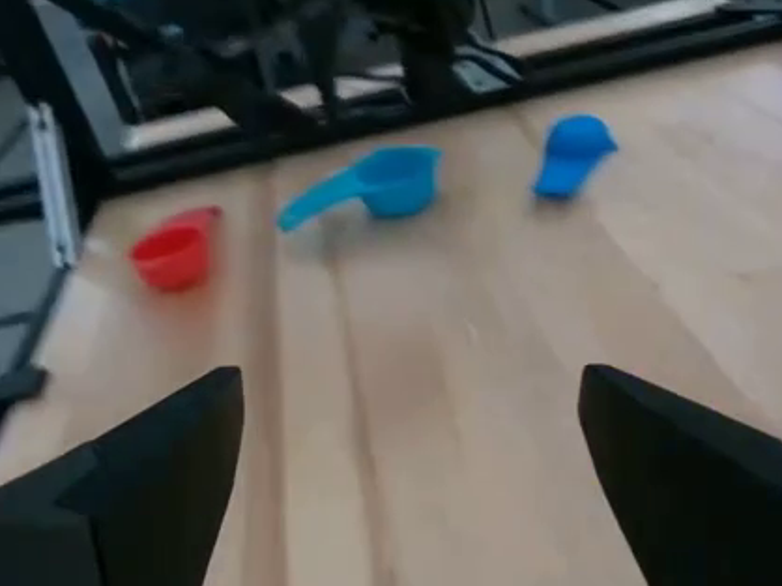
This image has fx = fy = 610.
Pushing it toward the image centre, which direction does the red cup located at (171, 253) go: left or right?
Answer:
Right
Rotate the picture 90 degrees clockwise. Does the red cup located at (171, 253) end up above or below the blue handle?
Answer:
Above
